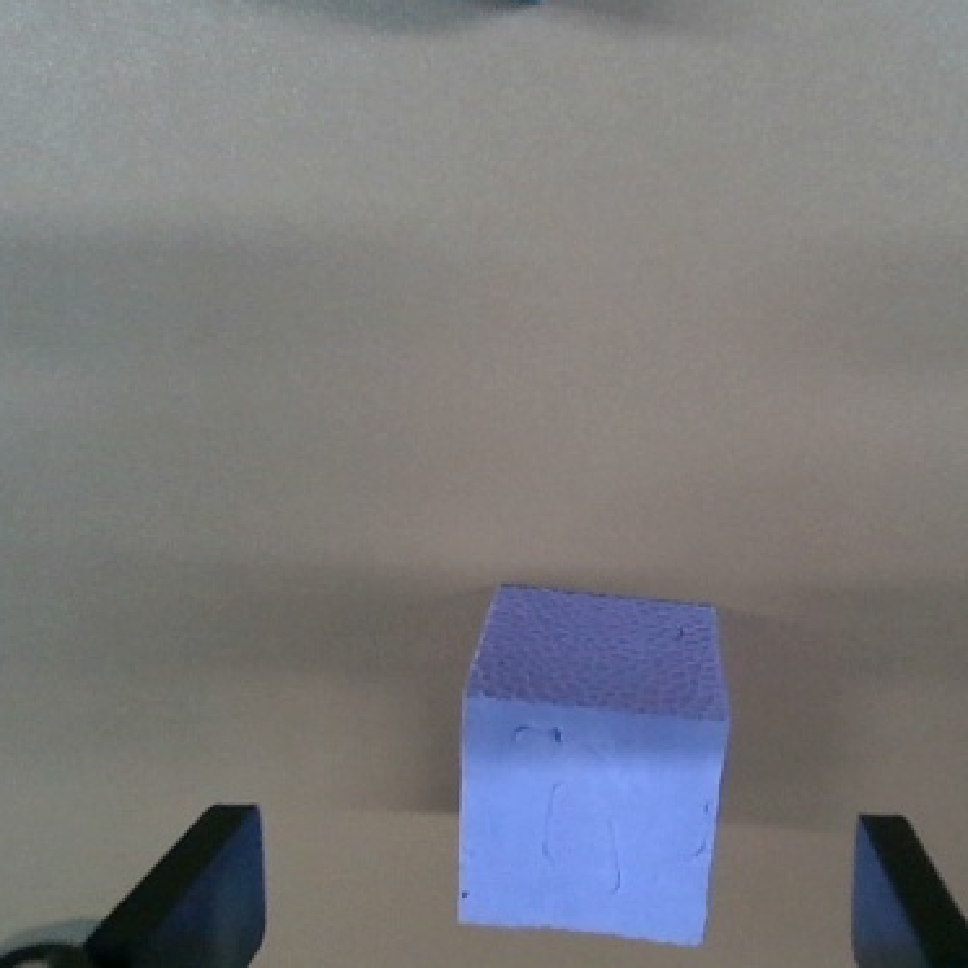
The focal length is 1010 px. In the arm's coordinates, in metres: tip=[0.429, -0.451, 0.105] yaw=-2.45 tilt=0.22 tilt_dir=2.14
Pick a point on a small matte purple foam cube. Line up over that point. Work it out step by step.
Small matte purple foam cube: at (595, 694)
Going straight down, the gripper lands at: (585, 665)
Gap right in the picture ≈ 0.002 m
Gap up in the picture ≈ -0.003 m
Picture right, in the arm's axes = (cos(yaw), sin(yaw)) = (cos(-2.45), sin(-2.45)) = (-0.770, -0.638)
Picture up, in the arm's axes = (-sin(yaw), cos(yaw)) = (0.638, -0.770)
Move = gap right * picture right + gap up * picture up = 0.002 * (-0.770, -0.638) + (-0.003) * (0.638, -0.770) = (-0.003, 0.001) m
New position = tip + move = (0.429, -0.451) + (-0.003, 0.001) = (0.426, -0.450) m
Distance to move = sqrt((-0.003)^2 + 0.001^2) = 0.003 m
Lined up already (within 0.02 m)? 0.003 < 0.02, so yes
